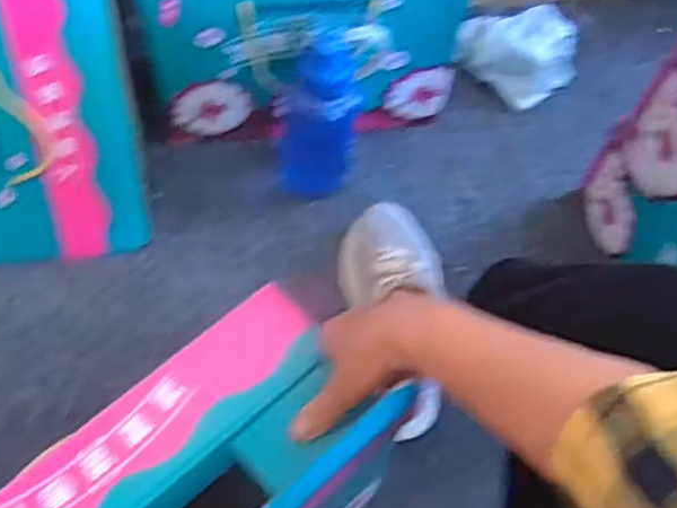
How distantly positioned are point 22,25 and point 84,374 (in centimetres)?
35.4

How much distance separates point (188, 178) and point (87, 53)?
0.236 metres

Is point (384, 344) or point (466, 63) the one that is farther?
point (466, 63)

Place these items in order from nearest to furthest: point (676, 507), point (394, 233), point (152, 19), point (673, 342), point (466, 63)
point (676, 507) < point (673, 342) < point (152, 19) < point (394, 233) < point (466, 63)

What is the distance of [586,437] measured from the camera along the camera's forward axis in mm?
301

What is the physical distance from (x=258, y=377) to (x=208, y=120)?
461 mm

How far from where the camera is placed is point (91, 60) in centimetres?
72.5

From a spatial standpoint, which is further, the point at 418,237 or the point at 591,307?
the point at 418,237

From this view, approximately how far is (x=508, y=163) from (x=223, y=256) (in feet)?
1.281

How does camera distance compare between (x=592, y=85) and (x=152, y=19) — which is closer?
(x=152, y=19)

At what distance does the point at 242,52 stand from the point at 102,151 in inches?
7.11

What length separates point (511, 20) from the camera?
100.5cm

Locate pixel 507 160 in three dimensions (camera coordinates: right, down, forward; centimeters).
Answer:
(21.9, -12.2, 98.1)

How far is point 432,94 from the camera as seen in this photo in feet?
2.990

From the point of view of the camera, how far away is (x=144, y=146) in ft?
2.899

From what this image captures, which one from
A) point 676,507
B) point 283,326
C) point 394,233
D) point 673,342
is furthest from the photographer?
point 394,233

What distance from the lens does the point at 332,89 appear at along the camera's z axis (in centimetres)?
76.3

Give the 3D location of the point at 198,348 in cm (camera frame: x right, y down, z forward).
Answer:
(-9.9, 6.6, 52.6)

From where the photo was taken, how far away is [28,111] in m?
0.745

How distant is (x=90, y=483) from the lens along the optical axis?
47.8 cm

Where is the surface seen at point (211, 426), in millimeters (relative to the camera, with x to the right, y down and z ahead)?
(-85, 114, 500)

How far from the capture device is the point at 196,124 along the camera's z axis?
2.926 feet

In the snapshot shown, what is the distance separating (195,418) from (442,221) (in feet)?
1.612
